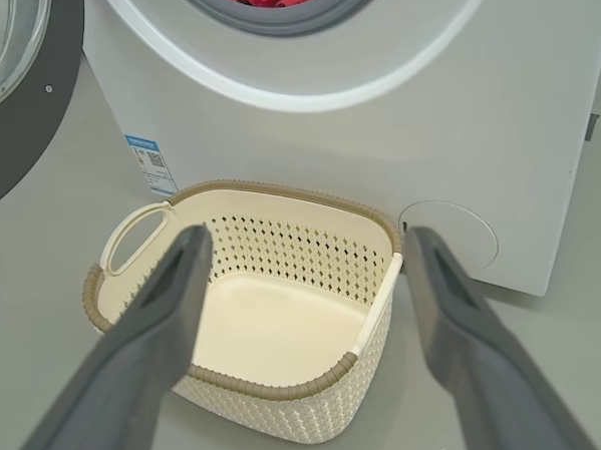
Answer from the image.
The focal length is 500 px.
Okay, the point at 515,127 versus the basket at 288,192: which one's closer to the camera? the point at 515,127
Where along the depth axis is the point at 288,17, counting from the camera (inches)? 18.2 in
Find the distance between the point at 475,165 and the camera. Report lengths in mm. 461 mm
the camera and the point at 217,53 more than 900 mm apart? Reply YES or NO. NO
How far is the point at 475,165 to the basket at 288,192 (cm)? 19.8 cm
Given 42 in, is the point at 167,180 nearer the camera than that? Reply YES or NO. YES
